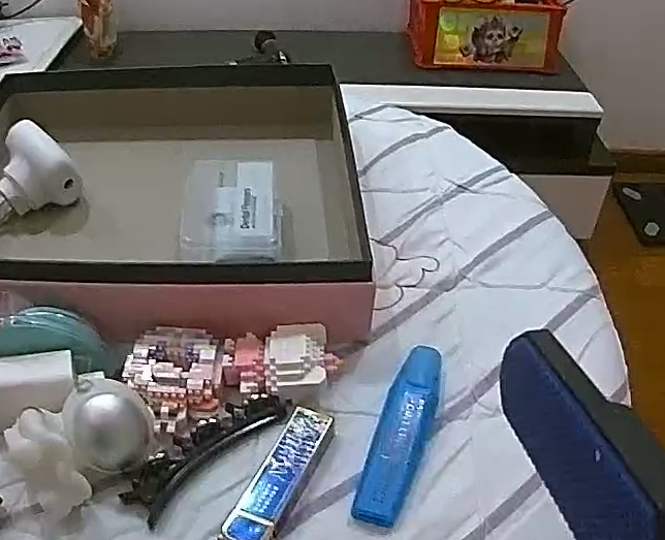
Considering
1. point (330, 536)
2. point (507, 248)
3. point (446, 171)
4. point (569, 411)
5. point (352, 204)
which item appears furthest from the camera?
point (446, 171)

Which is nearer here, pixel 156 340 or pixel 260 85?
pixel 156 340

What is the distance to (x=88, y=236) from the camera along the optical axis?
1.326ft

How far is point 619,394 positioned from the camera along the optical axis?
334 mm

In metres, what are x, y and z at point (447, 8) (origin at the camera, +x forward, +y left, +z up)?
(1.212, -0.249, 0.520)

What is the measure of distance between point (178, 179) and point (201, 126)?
0.232 feet

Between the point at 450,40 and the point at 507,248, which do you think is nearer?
the point at 507,248

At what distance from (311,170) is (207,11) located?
110.4cm

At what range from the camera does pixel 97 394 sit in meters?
0.27

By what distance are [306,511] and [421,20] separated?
1.18m

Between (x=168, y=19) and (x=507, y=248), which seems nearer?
(x=507, y=248)

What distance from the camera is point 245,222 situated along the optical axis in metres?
0.38

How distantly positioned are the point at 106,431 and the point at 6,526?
0.07m

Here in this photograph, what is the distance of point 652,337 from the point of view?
1.29 m

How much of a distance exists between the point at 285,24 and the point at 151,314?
1254 millimetres

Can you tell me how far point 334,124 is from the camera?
483 millimetres

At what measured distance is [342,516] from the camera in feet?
0.92

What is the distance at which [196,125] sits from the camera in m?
0.51

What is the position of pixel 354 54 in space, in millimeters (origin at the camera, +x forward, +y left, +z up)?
(1343, -56, 468)

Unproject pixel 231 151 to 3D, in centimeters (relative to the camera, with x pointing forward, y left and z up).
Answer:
(48.6, 7.8, 9.2)

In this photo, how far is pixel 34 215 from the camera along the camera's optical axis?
1.367ft

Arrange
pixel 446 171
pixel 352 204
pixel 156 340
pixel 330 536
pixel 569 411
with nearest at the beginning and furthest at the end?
1. pixel 569 411
2. pixel 330 536
3. pixel 156 340
4. pixel 352 204
5. pixel 446 171

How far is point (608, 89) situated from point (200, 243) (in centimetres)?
154.6
